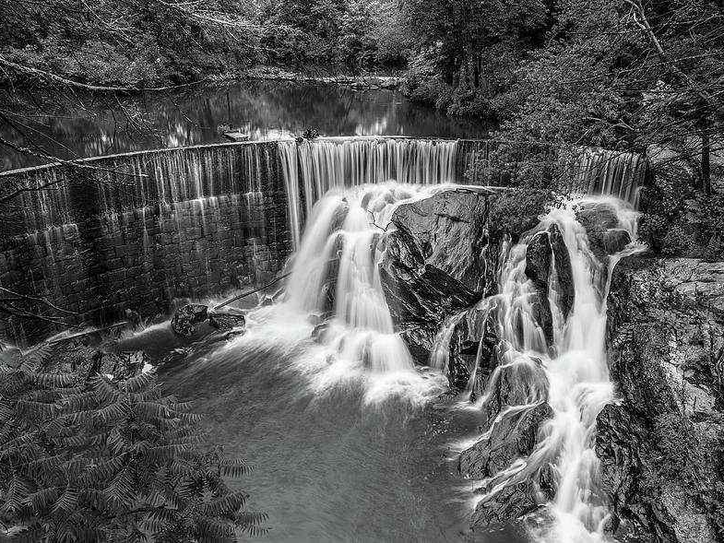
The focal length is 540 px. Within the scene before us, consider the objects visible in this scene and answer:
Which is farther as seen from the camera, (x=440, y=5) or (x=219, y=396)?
(x=440, y=5)

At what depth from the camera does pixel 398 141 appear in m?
17.1

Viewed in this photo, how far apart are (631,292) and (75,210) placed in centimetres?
1344

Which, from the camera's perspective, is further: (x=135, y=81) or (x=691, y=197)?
(x=691, y=197)

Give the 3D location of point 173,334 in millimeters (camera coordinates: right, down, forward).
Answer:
(-5235, 1748, 15314)

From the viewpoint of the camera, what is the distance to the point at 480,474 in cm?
1030

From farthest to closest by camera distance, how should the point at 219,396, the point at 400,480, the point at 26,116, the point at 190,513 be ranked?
the point at 219,396, the point at 400,480, the point at 190,513, the point at 26,116

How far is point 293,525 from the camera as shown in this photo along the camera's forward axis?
942cm

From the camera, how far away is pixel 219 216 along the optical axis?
54.0 feet

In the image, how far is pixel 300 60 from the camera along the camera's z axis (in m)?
4.74

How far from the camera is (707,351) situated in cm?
923

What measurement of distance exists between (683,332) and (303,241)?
10808 mm

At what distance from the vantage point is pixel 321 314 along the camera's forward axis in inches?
624

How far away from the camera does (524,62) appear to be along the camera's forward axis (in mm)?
19374

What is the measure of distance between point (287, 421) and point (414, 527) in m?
3.80

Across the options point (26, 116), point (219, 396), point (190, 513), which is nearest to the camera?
point (26, 116)

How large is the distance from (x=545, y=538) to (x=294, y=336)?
8.38 metres

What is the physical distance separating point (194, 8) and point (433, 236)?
10.5 meters

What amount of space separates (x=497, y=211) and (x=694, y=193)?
446 cm

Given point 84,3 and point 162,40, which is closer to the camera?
point 84,3

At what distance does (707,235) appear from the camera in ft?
36.4

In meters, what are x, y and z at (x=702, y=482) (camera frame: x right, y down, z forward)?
(5.23, 3.25, 8.15)

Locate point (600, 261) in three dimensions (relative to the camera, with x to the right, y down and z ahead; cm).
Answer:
(563, -24, 1257)
